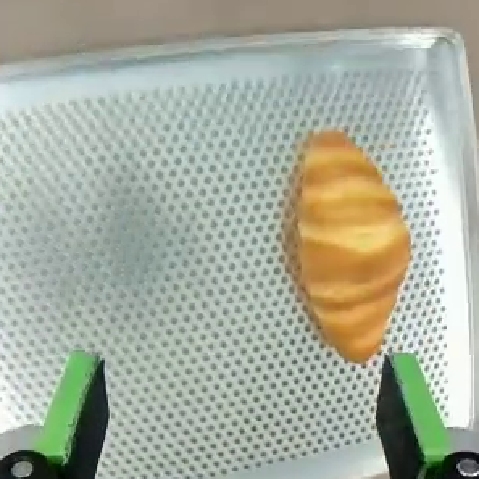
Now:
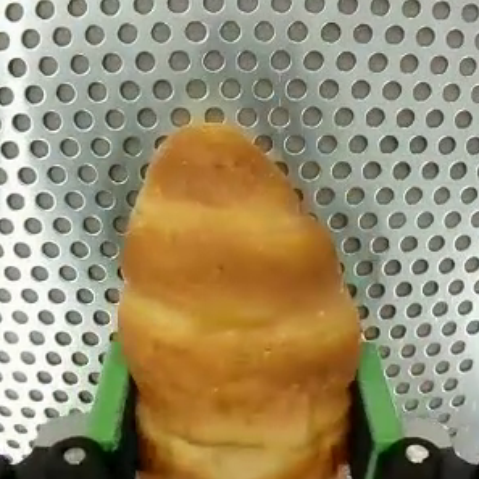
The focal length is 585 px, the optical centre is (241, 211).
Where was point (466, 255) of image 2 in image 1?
[426, 178]
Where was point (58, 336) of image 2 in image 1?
[264, 238]
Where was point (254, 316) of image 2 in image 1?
[366, 181]
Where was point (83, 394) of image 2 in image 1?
[275, 269]
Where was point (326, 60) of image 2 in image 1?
[360, 105]
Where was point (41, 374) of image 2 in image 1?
[255, 262]
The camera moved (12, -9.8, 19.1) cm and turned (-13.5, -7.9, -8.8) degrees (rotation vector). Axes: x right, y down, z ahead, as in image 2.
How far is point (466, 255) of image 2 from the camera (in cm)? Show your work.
Match in image 1: (426, 178)
Lens distortion: too large to triangulate
Estimated depth ≈ 15.7 cm
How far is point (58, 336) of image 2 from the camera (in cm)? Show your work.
Match in image 1: (264, 238)
Lens distortion: too large to triangulate
Estimated depth ≈ 16.1 cm
